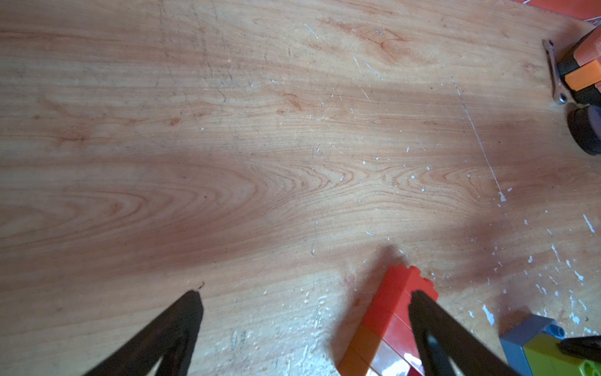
Give the lateral move that would center the gripper on the studded blue brick. Report lengths in cm.
right: 25.1
In the direction the gripper is pointing, how far off is the studded blue brick? Report lengths in cm.
7.4
Going by the picture from the wrist, should the gripper shift up or shift down to point at the studded blue brick?
down
